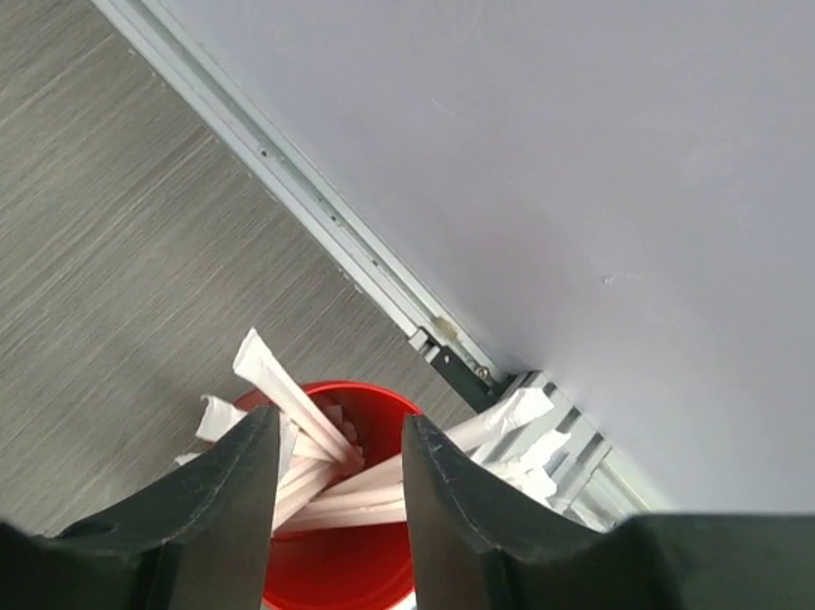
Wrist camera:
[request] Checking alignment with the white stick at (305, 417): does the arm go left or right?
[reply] Left
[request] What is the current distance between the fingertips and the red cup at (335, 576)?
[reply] 16.8 centimeters
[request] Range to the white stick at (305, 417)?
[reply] 25.6 centimeters
